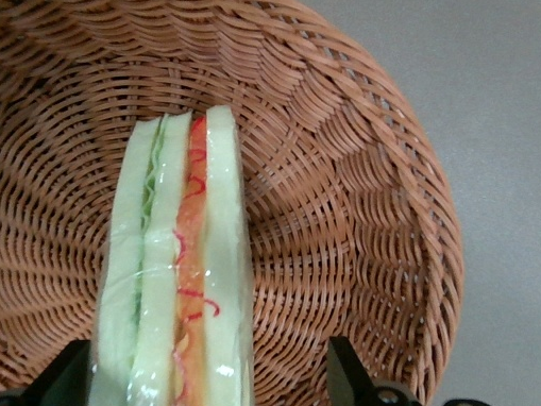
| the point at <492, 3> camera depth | 19.8 cm |
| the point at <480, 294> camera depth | 24.3 cm |
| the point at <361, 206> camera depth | 20.7 cm |
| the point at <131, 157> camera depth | 17.1 cm |
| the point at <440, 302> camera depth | 17.9 cm |
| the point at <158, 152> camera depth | 16.9 cm |
